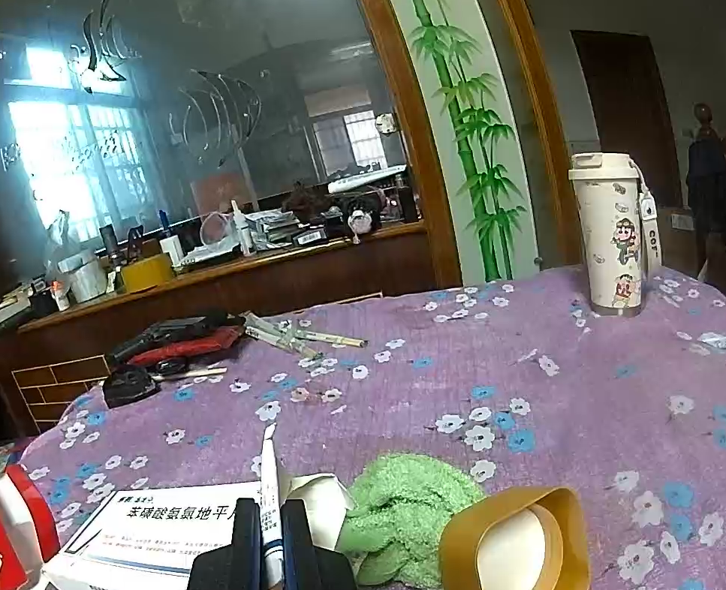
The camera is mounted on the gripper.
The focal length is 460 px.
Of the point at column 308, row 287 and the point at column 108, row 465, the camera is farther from the point at column 308, row 287.
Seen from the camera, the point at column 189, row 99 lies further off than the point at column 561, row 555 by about 73.8 centimeters.
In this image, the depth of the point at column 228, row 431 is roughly 39.1 centimeters.
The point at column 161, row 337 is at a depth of 57.9 centimeters.
